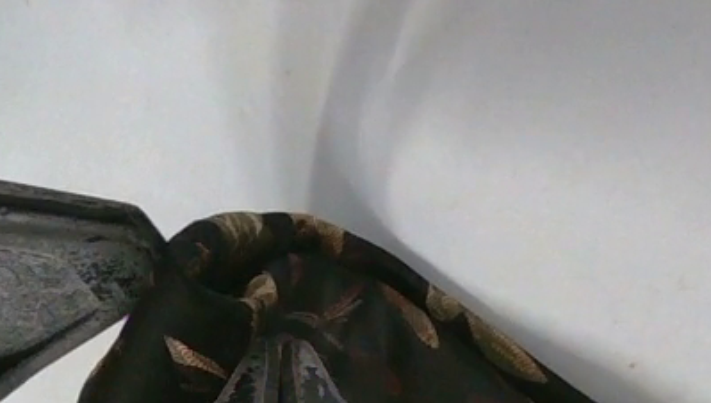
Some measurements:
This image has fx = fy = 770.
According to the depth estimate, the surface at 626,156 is 155 mm from the camera.
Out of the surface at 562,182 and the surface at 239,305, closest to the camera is the surface at 239,305.
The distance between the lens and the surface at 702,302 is 152 mm.
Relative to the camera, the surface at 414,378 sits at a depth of 162 mm.
